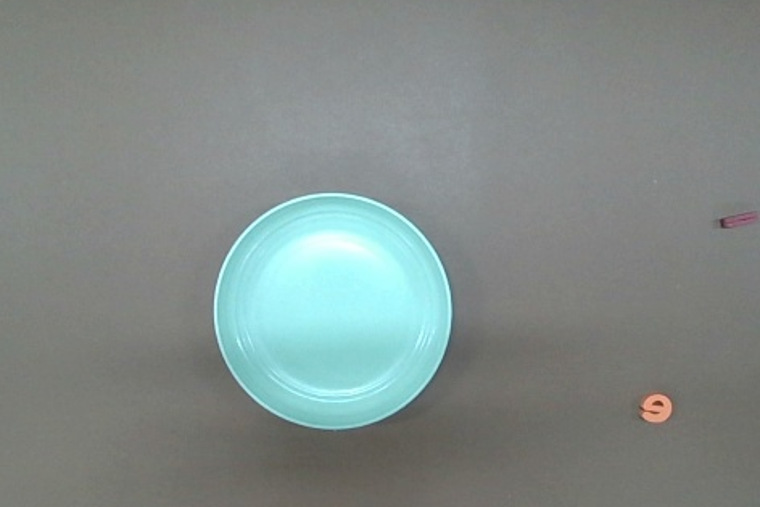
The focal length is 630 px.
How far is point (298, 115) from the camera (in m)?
0.52
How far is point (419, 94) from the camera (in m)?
0.52
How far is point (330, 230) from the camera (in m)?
0.53
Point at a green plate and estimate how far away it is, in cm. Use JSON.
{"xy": [332, 290], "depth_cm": 53.2}
